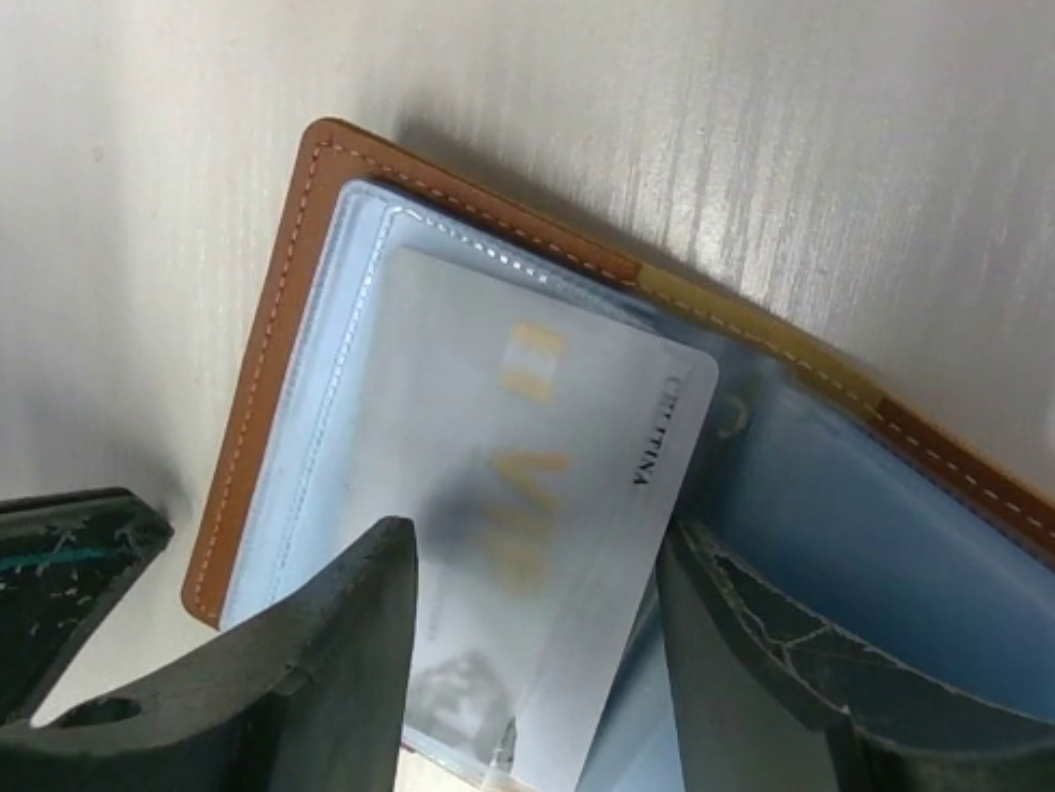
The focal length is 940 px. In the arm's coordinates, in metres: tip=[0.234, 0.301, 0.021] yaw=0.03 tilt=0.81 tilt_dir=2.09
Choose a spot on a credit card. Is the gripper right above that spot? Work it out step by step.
Credit card: at (533, 404)
Spot straight below the gripper: (535, 533)
Error right in the image ≈ 0.002 m
Error up in the image ≈ 0.022 m
Image right, in the arm's axes = (cos(yaw), sin(yaw)) = (cos(0.03), sin(0.03)) = (1.000, 0.030)
Image up, in the arm's axes = (-sin(yaw), cos(yaw)) = (-0.030, 1.000)
Move = error right × image right + error up × image up = 0.002 × (1.000, 0.030) + 0.022 × (-0.030, 1.000) = (0.001, 0.022) m
Target = tip + move = (0.234, 0.301) + (0.001, 0.022) = (0.235, 0.323) m
Distance to move = √(0.001² + 0.022²) = 0.022 m
Lined up (within 0.02 m)? 0.022 ≥ 0.02, so no
